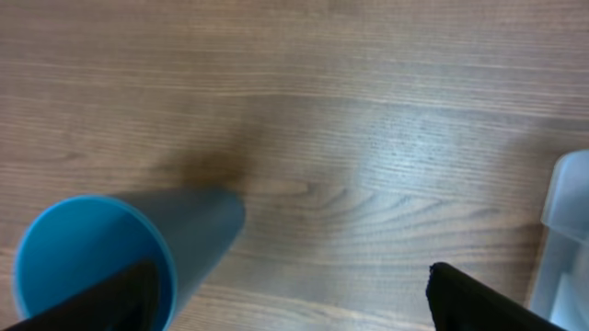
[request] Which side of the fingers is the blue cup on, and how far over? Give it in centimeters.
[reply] 7 centimetres to the left
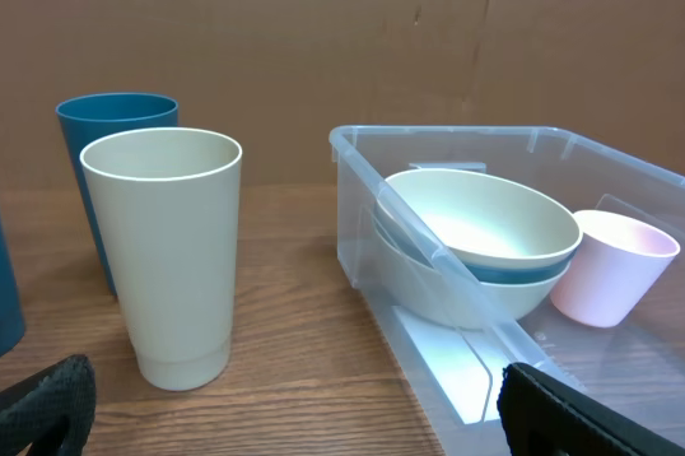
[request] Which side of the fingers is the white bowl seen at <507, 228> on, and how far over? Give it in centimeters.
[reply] 20 centimetres to the right
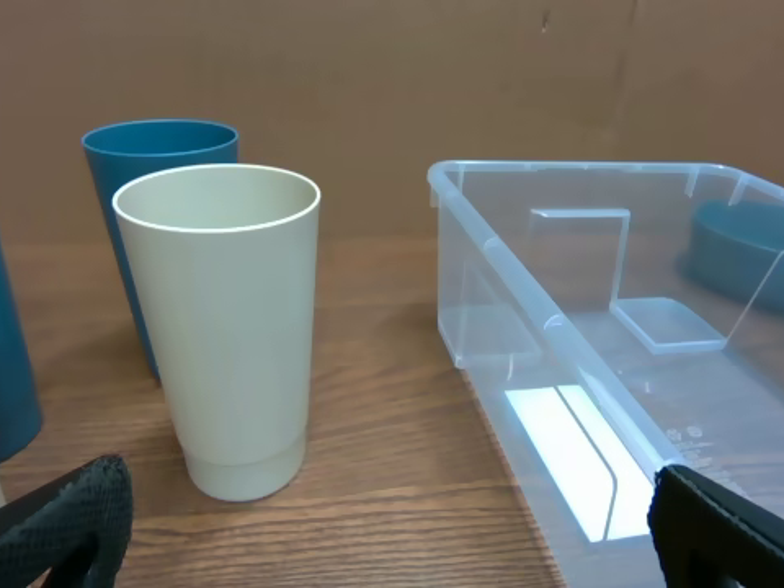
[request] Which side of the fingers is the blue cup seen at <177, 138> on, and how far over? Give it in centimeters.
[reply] 14 centimetres to the left
